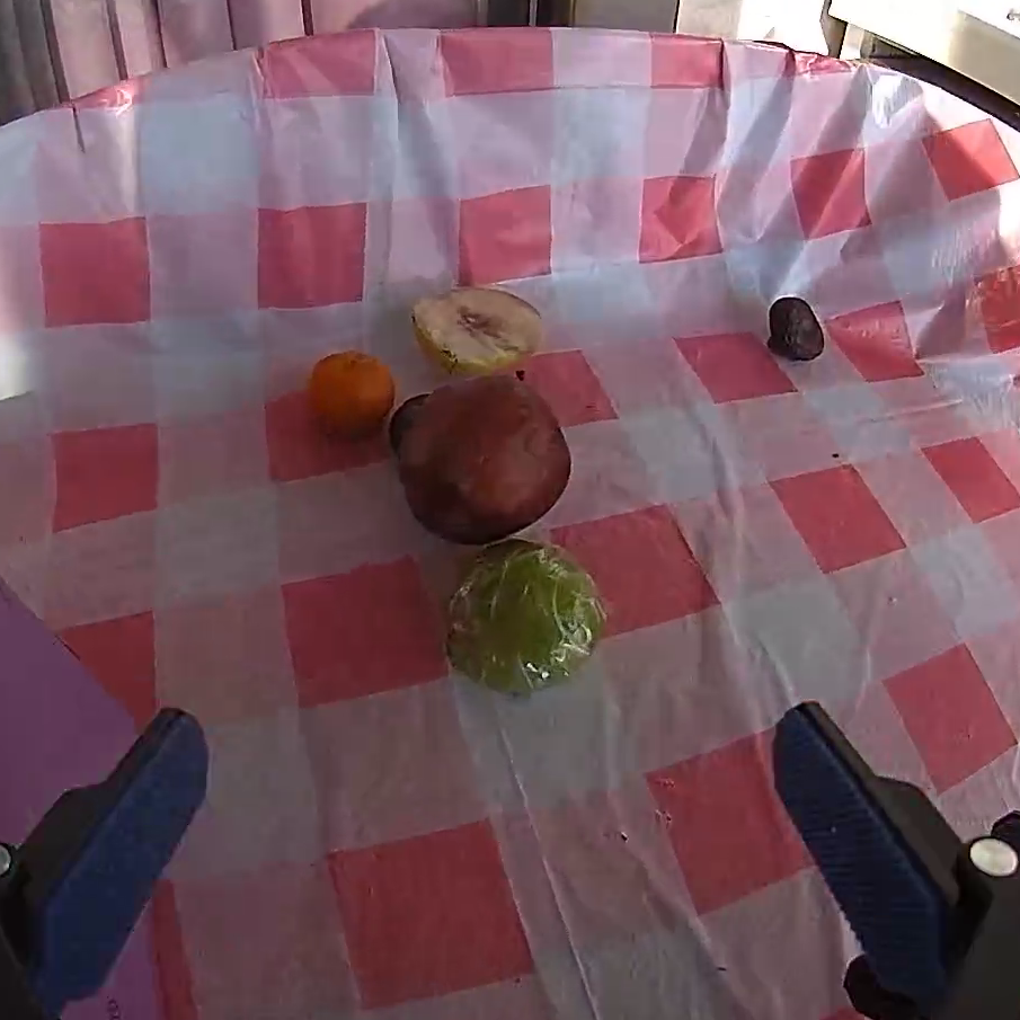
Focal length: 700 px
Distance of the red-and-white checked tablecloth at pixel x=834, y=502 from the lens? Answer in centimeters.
31.4 cm
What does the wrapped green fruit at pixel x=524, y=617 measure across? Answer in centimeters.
5.3 cm
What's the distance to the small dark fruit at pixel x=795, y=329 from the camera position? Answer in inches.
14.2 in
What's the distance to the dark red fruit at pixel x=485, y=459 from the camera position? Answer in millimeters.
244 mm
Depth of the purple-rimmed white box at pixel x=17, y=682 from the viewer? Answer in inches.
5.6 in
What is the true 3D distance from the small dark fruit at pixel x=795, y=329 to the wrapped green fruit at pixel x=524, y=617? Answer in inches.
9.8 in
